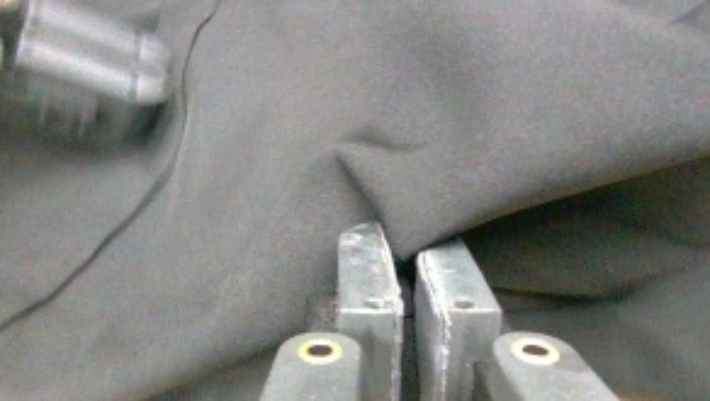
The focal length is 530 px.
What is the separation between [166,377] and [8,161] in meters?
0.117

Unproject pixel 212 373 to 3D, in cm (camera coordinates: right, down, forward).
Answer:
(-3.7, 4.5, 13.3)

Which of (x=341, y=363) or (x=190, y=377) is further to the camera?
(x=190, y=377)

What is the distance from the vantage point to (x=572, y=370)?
0.066 m

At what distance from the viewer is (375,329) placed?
0.255 ft

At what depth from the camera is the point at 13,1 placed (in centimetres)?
14.7

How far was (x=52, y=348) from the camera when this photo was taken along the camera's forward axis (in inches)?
6.23

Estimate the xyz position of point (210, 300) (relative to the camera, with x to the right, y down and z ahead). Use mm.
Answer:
(-41, 28, 149)

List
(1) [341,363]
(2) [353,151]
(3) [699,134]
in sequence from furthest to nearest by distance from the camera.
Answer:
(2) [353,151]
(3) [699,134]
(1) [341,363]

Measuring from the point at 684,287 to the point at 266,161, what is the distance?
125 mm

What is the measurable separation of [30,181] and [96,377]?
8.5cm

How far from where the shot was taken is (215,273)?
15.4 cm

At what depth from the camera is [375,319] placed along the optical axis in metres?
0.078

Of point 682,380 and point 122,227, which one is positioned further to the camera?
point 122,227

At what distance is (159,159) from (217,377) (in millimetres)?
83

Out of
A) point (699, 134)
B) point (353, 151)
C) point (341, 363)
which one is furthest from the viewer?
point (353, 151)

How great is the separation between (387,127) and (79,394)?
0.113m

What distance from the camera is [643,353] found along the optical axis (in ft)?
0.438

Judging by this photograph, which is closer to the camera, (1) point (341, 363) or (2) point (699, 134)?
(1) point (341, 363)

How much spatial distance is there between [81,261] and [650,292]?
175 mm

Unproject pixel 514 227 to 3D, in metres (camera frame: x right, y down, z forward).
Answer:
(0.045, 0.008, 0.152)

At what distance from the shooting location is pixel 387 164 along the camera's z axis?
0.137m

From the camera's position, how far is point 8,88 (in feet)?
0.488
